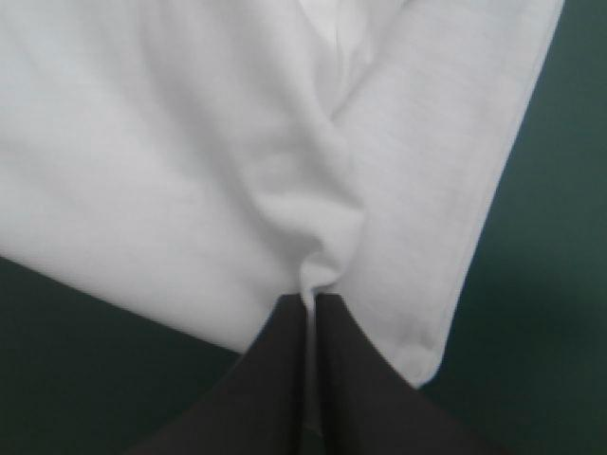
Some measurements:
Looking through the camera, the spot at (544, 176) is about 4.8 inches away.
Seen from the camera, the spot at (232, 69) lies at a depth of 5.1 inches.
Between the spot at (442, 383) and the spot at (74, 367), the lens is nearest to the spot at (442, 383).
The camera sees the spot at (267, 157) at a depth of 5.1 inches.
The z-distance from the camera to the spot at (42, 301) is 6.2 inches.
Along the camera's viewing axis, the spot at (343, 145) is 5.0 inches out.
